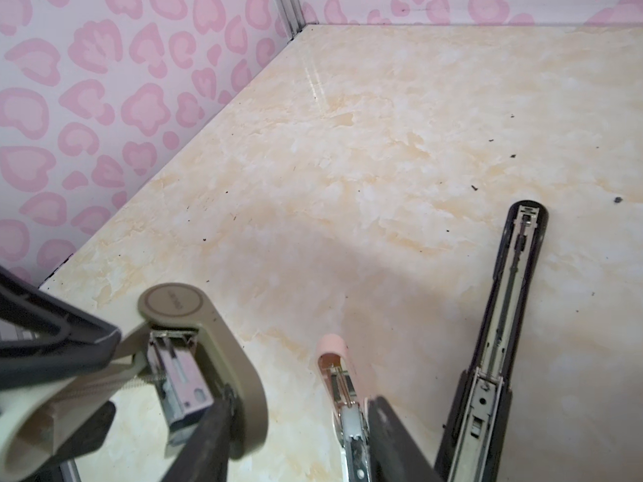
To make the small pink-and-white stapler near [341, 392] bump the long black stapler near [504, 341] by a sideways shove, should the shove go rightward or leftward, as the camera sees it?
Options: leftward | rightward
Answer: rightward
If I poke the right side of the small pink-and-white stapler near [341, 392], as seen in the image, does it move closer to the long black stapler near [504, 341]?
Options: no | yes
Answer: no
